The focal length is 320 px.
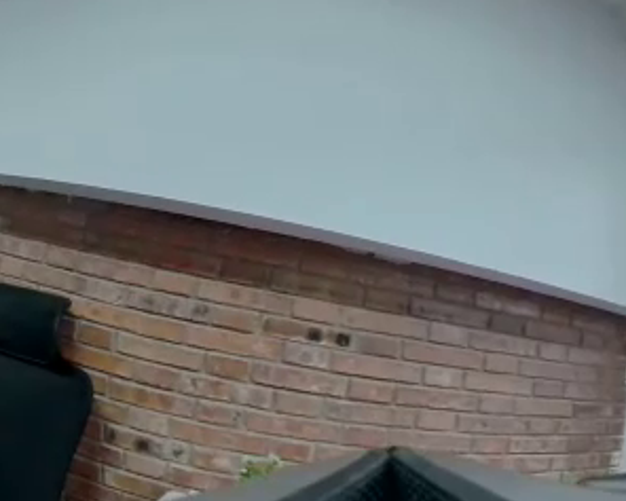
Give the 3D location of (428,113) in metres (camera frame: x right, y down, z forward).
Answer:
(0.288, -0.371, 0.784)

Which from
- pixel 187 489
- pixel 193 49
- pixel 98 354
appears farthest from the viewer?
pixel 193 49

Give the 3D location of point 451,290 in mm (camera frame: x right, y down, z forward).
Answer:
(371, 104, 799)

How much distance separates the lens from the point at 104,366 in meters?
0.74

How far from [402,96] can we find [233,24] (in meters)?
0.53

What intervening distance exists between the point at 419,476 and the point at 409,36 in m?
1.09

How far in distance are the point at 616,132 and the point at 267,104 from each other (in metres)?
1.19

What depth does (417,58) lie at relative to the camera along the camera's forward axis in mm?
836

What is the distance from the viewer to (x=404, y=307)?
30.99 inches

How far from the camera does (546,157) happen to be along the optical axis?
768 millimetres

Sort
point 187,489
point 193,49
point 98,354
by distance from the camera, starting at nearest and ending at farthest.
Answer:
point 187,489, point 98,354, point 193,49

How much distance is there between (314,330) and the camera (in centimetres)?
77.1

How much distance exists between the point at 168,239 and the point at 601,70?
5.483 ft

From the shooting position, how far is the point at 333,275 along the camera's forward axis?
807mm

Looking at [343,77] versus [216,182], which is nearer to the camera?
[216,182]

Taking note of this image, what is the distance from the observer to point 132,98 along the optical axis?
2.571 feet

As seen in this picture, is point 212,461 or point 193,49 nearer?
point 212,461

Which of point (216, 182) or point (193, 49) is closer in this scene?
point (216, 182)

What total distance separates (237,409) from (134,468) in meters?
0.33

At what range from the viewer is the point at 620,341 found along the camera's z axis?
75.4cm

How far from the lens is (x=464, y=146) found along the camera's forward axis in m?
0.76

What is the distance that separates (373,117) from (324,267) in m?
0.40

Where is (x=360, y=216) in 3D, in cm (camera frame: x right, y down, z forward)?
(10.3, -7.6, 70.3)
